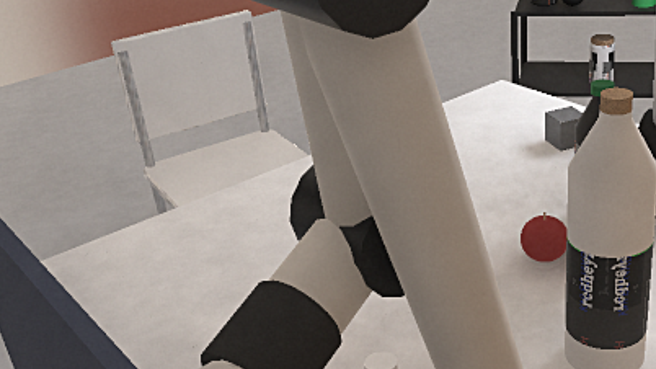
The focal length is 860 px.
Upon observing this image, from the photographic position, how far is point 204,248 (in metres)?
1.246

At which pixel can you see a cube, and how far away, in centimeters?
(562, 128), 137.0 centimeters

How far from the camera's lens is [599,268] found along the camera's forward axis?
831 mm

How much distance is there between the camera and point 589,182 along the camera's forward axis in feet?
2.618

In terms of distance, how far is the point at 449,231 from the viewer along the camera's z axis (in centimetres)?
42.4

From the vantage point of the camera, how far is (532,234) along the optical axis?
1.079m

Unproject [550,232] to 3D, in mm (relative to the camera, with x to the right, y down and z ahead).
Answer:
(286, 62, 1072)

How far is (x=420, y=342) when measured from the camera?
0.991 meters

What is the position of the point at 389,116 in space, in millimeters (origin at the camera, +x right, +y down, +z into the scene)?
(28, -30, 382)

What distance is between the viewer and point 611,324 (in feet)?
2.810

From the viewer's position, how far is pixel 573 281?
866 mm
